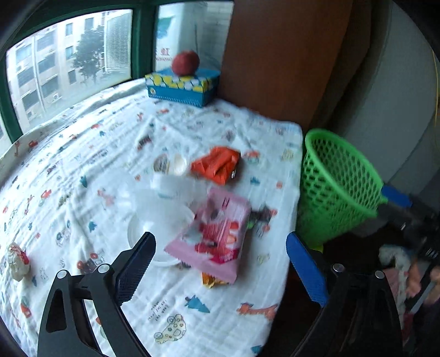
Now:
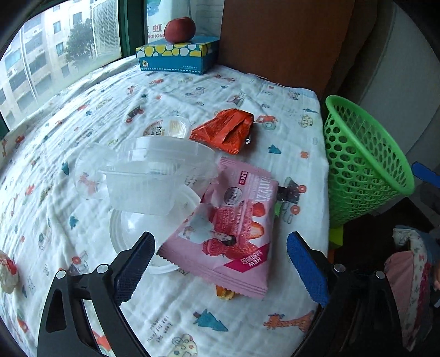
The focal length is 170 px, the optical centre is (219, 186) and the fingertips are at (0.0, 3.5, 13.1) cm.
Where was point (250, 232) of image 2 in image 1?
[227, 240]
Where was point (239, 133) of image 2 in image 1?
[227, 168]
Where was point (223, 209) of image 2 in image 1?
[210, 224]
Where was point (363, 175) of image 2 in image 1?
[332, 200]
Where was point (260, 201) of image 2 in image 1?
[235, 220]
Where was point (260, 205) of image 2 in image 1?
[235, 223]
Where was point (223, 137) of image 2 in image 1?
[214, 170]
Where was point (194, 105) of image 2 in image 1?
[193, 139]
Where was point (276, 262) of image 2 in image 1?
[246, 266]
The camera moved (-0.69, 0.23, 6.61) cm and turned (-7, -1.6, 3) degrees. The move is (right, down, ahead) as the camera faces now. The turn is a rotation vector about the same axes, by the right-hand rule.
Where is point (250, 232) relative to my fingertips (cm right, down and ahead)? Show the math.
Match in image 1: (227, 240)
Lens distortion: too large to triangulate
Depth ≈ 12.3 cm
Right of the camera = (x − centre x) × depth / focal length = (250 − 219) × 12.3 / 170 = 2.2 cm
Down from the camera = (y − centre y) × depth / focal length = (232 − 186) × 12.3 / 170 = 3.3 cm
From the fingertips = (right, down, depth) − fingertips = (2.2, 3.3, 12.3) − (0.0, 3.5, 13.1) = (2.2, -0.2, -0.8) cm
Between the fingers? maybe
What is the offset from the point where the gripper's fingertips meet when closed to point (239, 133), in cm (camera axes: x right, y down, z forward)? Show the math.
Match in image 1: (227, 168)
Lens distortion: too large to triangulate
Depth ≈ 19.8 cm
Right of the camera ≈ 2.5 cm
Down from the camera ≈ -6.5 cm
From the fingertips = (right, down, depth) − fingertips = (2.5, -6.5, 19.8) − (0.0, 3.5, 13.1) = (2.5, -10.0, 6.7) cm
Between the fingers? no
